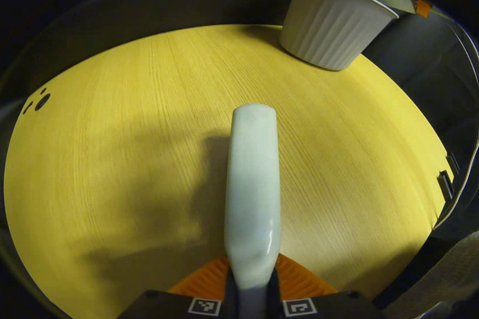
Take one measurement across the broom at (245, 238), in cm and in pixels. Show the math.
Actual span ≈ 3.5 cm
Opposite edges: (224, 238), (281, 238)
Span in pixels = 281 - 224 = 57 px
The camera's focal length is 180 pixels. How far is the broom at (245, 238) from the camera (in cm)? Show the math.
Depth = focal length * actual span / span in pixels = 180 * 3.5 / 57 = 11.1 cm
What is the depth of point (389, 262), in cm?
19.1
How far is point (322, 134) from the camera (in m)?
0.245
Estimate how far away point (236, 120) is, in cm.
13.6
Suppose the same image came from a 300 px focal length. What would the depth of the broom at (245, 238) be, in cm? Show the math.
Depth = focal length * actual span / span in pixels = 300 * 3.5 / 57 = 18.4 cm
